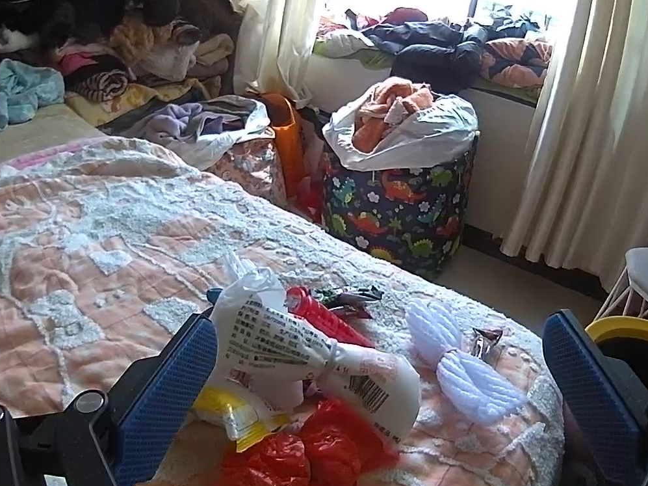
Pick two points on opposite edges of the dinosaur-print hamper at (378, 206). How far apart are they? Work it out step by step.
Real size: about 50.5 cm
Edge pixels: (324, 206), (466, 206)
Apparent size = 466 - 324 = 142 px
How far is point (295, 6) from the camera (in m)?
1.570
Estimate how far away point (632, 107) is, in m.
1.135
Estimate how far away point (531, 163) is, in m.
1.307
